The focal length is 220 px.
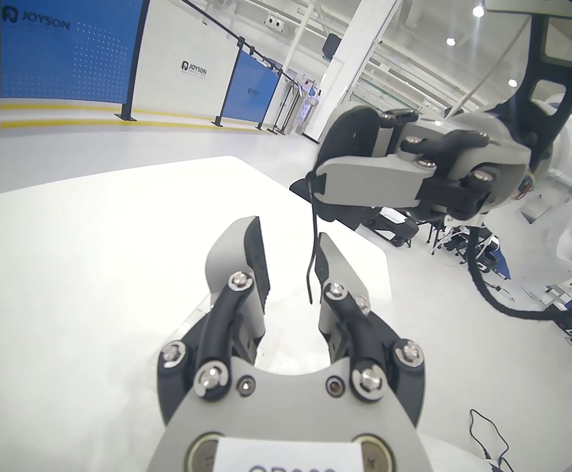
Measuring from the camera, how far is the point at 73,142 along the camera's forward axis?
4.423 feet

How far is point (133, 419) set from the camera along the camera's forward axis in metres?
0.153

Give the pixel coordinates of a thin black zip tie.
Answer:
[315, 229]

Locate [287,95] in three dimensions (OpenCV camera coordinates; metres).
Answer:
(-0.069, -2.892, 4.332)

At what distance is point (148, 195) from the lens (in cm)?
36.0

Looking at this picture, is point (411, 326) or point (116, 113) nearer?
point (411, 326)

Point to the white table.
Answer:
(112, 251)

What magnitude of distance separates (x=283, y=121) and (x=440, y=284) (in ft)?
13.969

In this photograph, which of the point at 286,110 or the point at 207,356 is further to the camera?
the point at 286,110

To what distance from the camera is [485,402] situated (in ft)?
4.013

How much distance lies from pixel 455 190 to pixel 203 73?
3.218 m

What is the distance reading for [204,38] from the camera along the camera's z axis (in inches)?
85.38

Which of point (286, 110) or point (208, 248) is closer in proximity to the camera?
point (208, 248)

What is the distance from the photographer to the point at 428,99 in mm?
4534

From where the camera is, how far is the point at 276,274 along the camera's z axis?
36.4 cm

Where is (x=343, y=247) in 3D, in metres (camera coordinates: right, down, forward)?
(0.137, 0.029, 0.556)

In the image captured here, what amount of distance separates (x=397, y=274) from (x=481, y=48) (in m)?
4.749

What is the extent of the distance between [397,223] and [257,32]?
4947 millimetres

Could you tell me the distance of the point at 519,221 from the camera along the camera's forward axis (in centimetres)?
329.5
